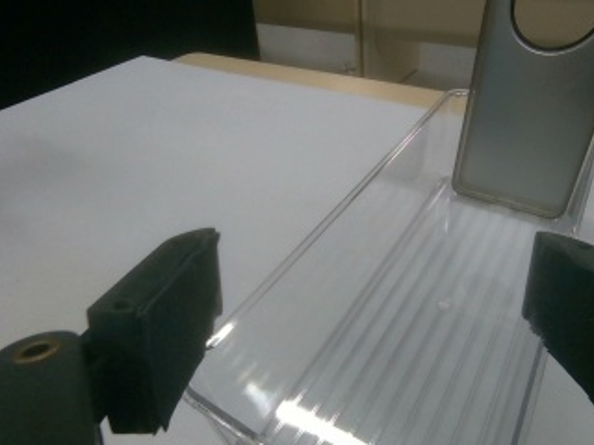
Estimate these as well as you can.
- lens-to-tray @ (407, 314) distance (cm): 21
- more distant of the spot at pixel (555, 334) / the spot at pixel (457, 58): spot at pixel (457, 58)
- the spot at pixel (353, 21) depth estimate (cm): 173
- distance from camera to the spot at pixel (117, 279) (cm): 28
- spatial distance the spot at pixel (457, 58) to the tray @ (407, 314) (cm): 225
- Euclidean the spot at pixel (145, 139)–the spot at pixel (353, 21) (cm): 156
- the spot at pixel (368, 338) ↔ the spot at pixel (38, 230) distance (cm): 28
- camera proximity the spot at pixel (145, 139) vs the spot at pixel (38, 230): spot at pixel (38, 230)
